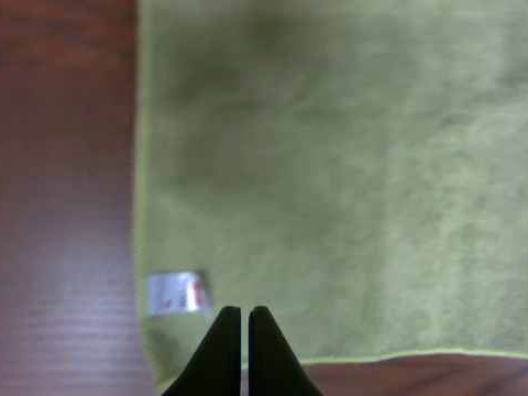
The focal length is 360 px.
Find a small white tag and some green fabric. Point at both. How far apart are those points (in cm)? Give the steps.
Small white tag: pixel (177, 296), depth ≈ 19.8 cm
Green fabric: pixel (365, 127), depth ≈ 20.5 cm
Difference in the image plane ≈ 14.3 cm
Depth difference = 20.5 − 19.8 = 0.7 cm
Distance = √(difference in the image plane² + depth difference²) = √(14.3² + 0.7²) = 14.3 cm
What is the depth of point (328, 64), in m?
0.196
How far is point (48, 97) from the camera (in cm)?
17.4
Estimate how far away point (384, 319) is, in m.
0.223
